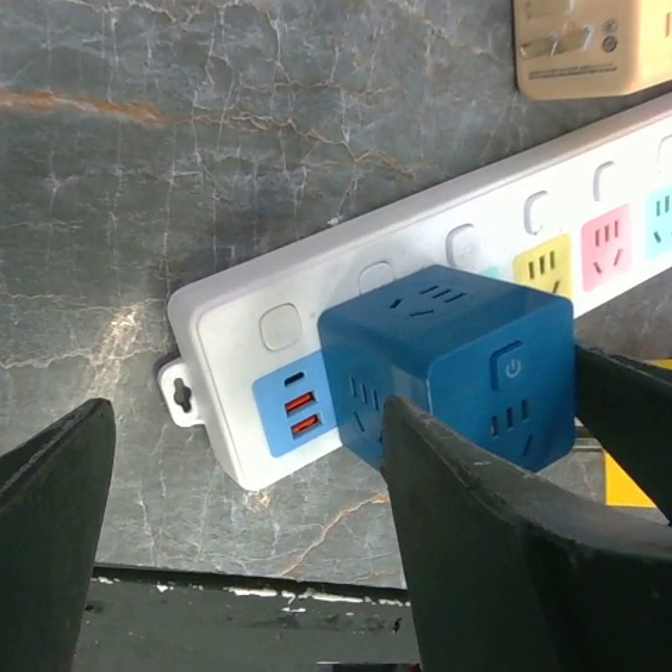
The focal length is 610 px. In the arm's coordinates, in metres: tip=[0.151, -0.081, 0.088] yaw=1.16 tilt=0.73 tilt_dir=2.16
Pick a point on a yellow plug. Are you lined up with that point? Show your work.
Yellow plug: at (599, 48)
Where the gripper would land if lowered straight down: (147, 330)
Offset right in the picture ≈ 0.165 m
Offset up in the picture ≈ 0.099 m
Picture right, in the arm's axes = (cos(yaw), sin(yaw)) = (cos(1.16), sin(1.16)) = (0.399, 0.917)
Picture up, in the arm's axes = (-sin(yaw), cos(yaw)) = (-0.917, 0.399)
Move = offset right × picture right + offset up × picture up = 0.165 × (0.399, 0.917) + 0.099 × (-0.917, 0.399) = (-0.025, 0.191) m
New position = tip + move = (0.151, -0.081) + (-0.025, 0.191) = (0.126, 0.110) m
Distance to move = √((-0.025)² + 0.191²) = 0.193 m
Lined up (within 0.02 m)? 0.193 ≥ 0.02, so no
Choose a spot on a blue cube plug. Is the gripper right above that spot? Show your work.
Blue cube plug: at (451, 339)
Where the gripper would land if lowered straight down: (147, 330)
Offset right in the picture ≈ 0.068 m
Offset up in the picture ≈ 0.009 m
Picture right, in the arm's axes = (cos(yaw), sin(yaw)) = (cos(1.16), sin(1.16)) = (0.399, 0.917)
Picture up, in the arm's axes = (-sin(yaw), cos(yaw)) = (-0.917, 0.399)
Move = offset right × picture right + offset up × picture up = 0.068 × (0.399, 0.917) + 0.009 × (-0.917, 0.399) = (0.019, 0.066) m
New position = tip + move = (0.151, -0.081) + (0.019, 0.066) = (0.170, -0.015) m
Distance to move = √(0.019² + 0.066²) = 0.069 m
Lined up (within 0.02 m)? 0.069 ≥ 0.02, so no
